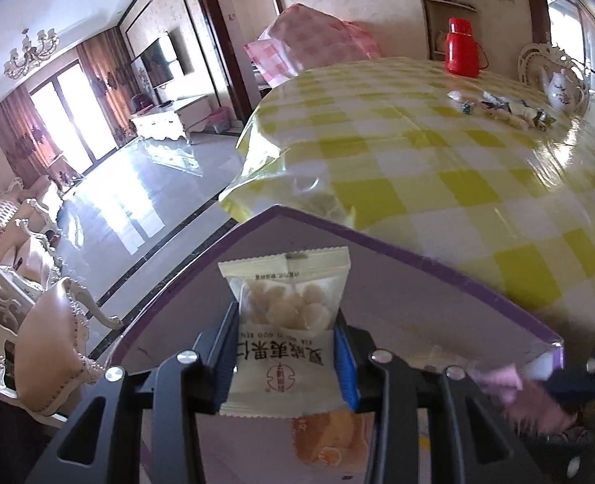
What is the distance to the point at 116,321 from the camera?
1040mm

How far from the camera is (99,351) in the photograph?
3.155 feet

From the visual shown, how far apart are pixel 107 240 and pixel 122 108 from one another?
350.1cm

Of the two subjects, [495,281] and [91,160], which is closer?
[495,281]

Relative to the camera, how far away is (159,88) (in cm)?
311.7

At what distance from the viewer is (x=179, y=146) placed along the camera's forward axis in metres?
2.778

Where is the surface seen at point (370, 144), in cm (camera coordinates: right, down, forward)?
(9.1, -12.0, 28.8)

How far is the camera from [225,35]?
1878 millimetres

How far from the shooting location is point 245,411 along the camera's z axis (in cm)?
9.1

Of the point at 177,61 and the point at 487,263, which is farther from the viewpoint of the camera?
the point at 177,61

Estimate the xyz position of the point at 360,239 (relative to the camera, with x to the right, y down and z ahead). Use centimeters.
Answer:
(5.4, -0.2, 21.2)

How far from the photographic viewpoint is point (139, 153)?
10.232 feet

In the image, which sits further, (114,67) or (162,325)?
(114,67)

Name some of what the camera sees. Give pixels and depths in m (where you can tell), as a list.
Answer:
- purple-rimmed box (402, 260): 0.194 m
- white nut packet (284, 338): 0.104 m
- yellow checked cloth (471, 161): 0.238 m
- white teapot (562, 87)
- orange snack (328, 437)
- red flask (462, 48)

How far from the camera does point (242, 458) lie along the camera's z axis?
0.377 feet

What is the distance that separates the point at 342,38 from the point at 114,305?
2046 millimetres

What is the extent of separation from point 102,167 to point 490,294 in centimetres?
487.7

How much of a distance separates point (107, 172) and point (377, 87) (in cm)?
408.3
